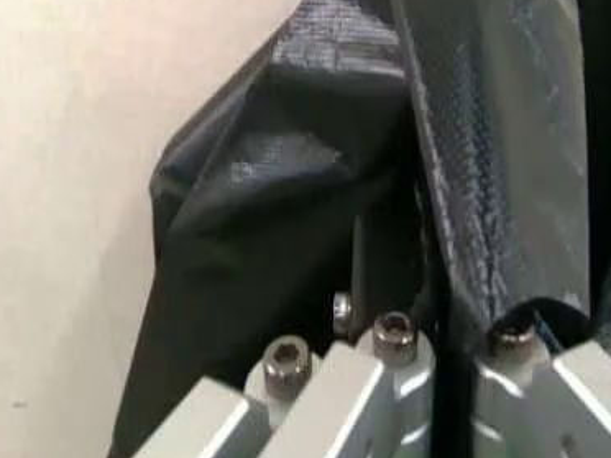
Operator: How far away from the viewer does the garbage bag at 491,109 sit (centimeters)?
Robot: It's about 10.2 centimeters away.
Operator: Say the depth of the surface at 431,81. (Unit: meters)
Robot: 0.107 meters.
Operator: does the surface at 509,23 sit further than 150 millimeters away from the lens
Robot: no
